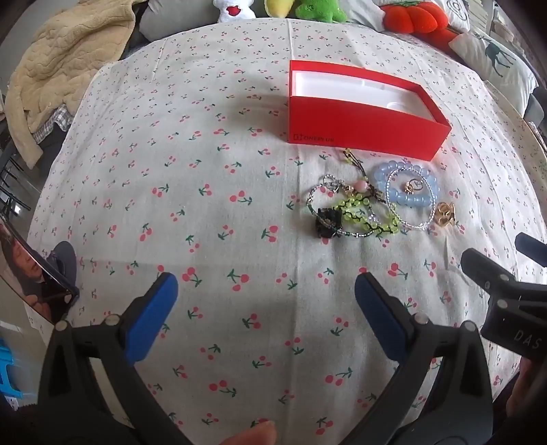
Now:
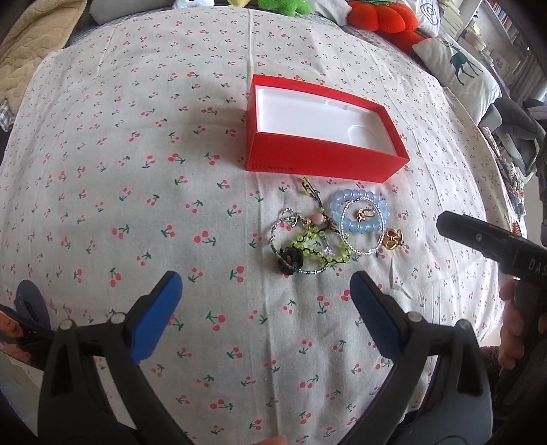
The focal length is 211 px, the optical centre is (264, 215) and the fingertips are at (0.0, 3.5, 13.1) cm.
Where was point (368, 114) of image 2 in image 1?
[407, 93]
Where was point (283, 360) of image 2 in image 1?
[309, 340]
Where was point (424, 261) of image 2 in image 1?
[481, 244]
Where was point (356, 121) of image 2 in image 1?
[394, 99]
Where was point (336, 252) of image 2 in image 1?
[382, 221]
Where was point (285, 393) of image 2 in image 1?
[306, 386]
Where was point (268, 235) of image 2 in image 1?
[306, 197]
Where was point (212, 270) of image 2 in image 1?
[244, 228]
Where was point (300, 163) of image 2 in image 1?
[340, 133]
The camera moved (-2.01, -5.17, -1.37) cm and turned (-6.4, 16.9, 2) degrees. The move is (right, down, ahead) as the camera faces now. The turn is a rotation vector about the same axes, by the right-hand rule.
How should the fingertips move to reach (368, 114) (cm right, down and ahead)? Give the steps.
Same point in image 1: (407, 93)
Lens distortion: too large to triangulate
Depth: about 22.8 cm
Right of the camera: about 13.6 cm
Down from the camera: about -13.3 cm
From the fingertips = (right, down, depth) - fingertips = (13.6, -13.3, 22.8) - (0.0, 3.5, 13.1) = (13.6, -16.8, 9.7) cm
Is that point where the fingertips would close? no
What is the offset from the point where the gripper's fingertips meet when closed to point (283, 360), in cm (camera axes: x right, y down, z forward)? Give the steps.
Same point in image 1: (309, 340)
Lens distortion: too large to triangulate
Depth: about 14.3 cm
Right of the camera: about 1.6 cm
Down from the camera: about 11.9 cm
From the fingertips = (right, down, depth) - fingertips = (1.6, 11.9, 14.3) - (0.0, 3.5, 13.1) = (1.6, 8.4, 1.2) cm
Is that point where the fingertips would close? no
